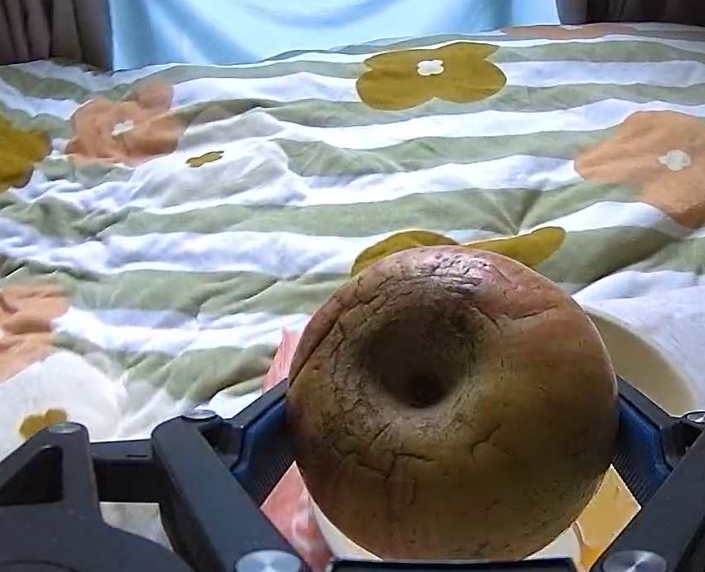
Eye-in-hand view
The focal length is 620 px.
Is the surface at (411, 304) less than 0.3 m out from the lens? yes
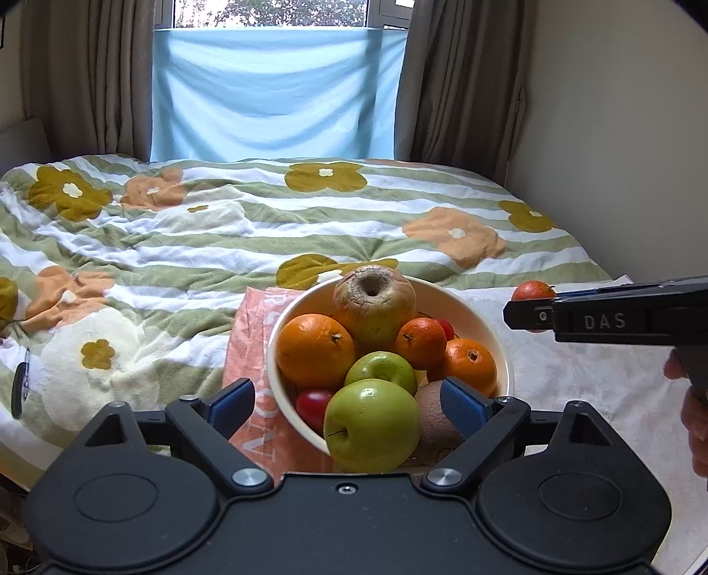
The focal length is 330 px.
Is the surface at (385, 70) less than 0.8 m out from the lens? no
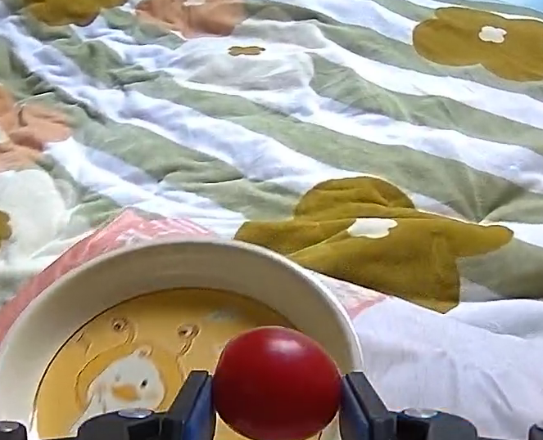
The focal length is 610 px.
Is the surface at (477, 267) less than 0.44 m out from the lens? no
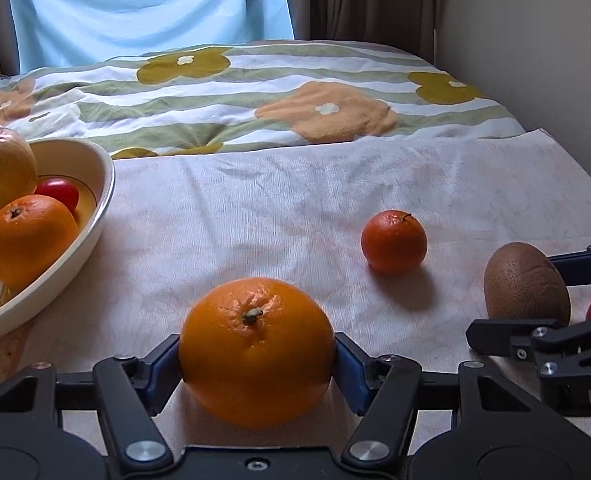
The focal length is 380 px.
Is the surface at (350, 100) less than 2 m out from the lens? yes
